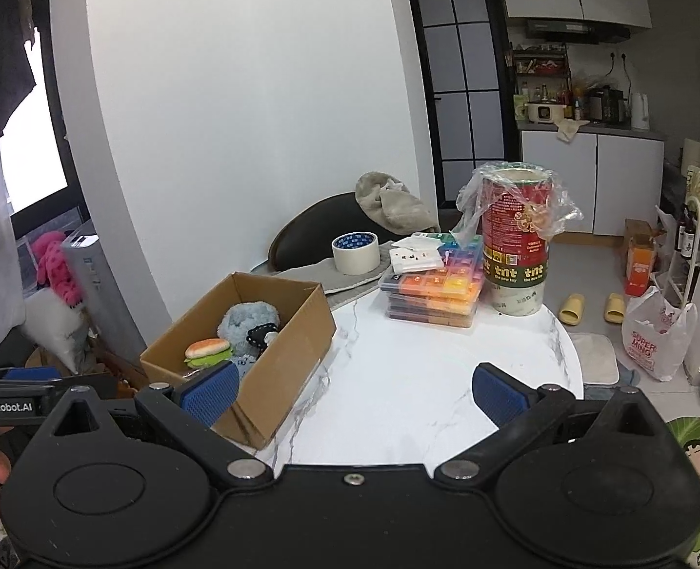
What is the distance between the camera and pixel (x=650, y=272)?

Somewhere near 1363 millimetres.

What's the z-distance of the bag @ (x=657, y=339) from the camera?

967 millimetres.

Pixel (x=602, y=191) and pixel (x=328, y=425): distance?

Around 2205 millimetres, point to point.

